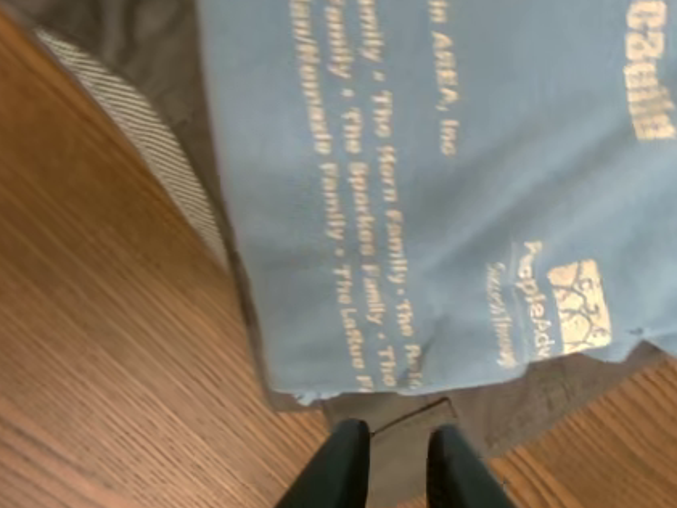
(1) If I'm looking through this camera, how far away is the light blue T-shirt at (562,163) (cm)? Just the number.
Solution: 14.5
(2) Is the gap between the camera and the spot at (299,216) smaller than 9.3 centimetres?
Solution: No.
(3) Need depth of the spot at (632,311) from the camera. Give it in cm. Just the number.
Solution: 15.9
(4) Compute the depth of the spot at (426,385) in camera coordinates. Give it in cm. Just the number.
Solution: 16.5
